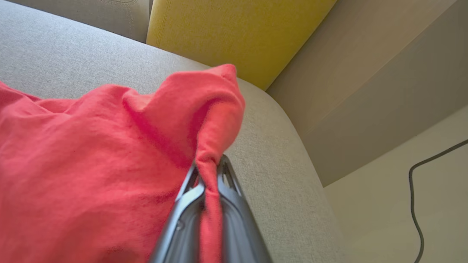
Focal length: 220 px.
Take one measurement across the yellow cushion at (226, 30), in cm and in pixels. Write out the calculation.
Actual size ≈ 32.7 cm
Edge pixels: (148, 30), (313, 30)
Size in pixels = 313 − 148 = 165 px
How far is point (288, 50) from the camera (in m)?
0.446
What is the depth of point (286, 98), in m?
0.453
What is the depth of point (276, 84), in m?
0.487
